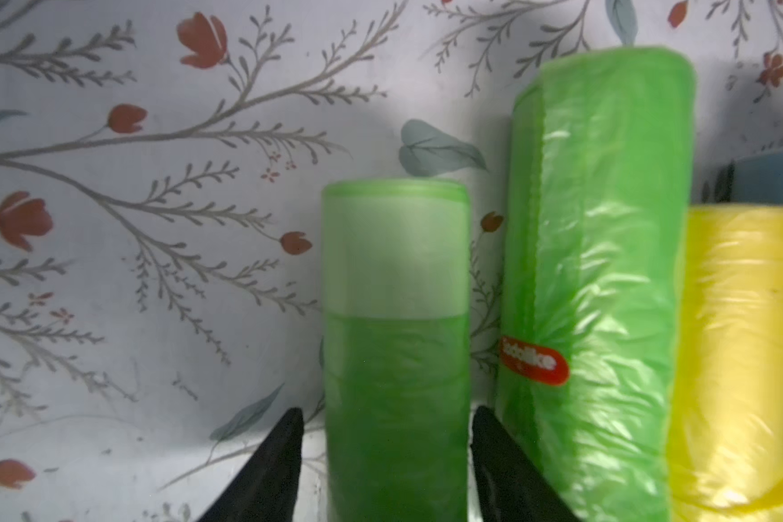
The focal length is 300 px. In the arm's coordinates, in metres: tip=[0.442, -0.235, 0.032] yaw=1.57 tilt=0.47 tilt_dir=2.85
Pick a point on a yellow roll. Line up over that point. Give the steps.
Yellow roll: at (740, 478)
Where the gripper would land: (380, 403)
Gap right in the picture ~ 0.092 m
Gap up in the picture ~ -0.007 m
Picture right, in the arm's axes = (cos(yaw), sin(yaw)) = (cos(1.57), sin(1.57)) = (0.001, 1.000)
Picture up, in the arm's axes = (-sin(yaw), cos(yaw)) = (-1.000, 0.001)
Move = gap right * picture right + gap up * picture up = 0.092 * (0.001, 1.000) + (-0.007) * (-1.000, 0.001) = (0.007, 0.092) m
Target = tip + move = (0.442, -0.235) + (0.007, 0.092) = (0.449, -0.143) m
Length of the move = sqrt(0.007**2 + 0.092**2) = 0.092 m
Already lined up (within 0.02 m)? 0.092 >= 0.02, so no
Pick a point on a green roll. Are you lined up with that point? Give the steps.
Green roll: at (602, 127)
Where the gripper would land: (380, 403)
Gap right in the picture ~ 0.049 m
Gap up in the picture ~ 0.078 m
Picture right, in the arm's axes = (cos(yaw), sin(yaw)) = (cos(1.57), sin(1.57)) = (0.001, 1.000)
Picture up, in the arm's axes = (-sin(yaw), cos(yaw)) = (-1.000, 0.001)
Move = gap right * picture right + gap up * picture up = 0.049 * (0.001, 1.000) + 0.078 * (-1.000, 0.001) = (-0.078, 0.049) m
Target = tip + move = (0.442, -0.235) + (-0.078, 0.049) = (0.364, -0.186) m
Length of the move = sqrt((-0.078)**2 + 0.049**2) = 0.092 m
Lined up (within 0.02 m)? 0.092 >= 0.02, so no
